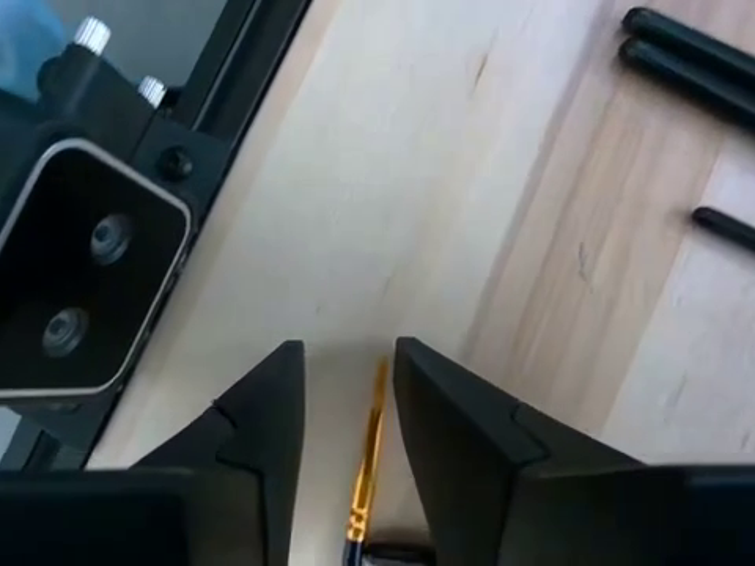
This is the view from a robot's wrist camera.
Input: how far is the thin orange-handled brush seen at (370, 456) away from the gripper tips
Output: 1.8 centimeters.
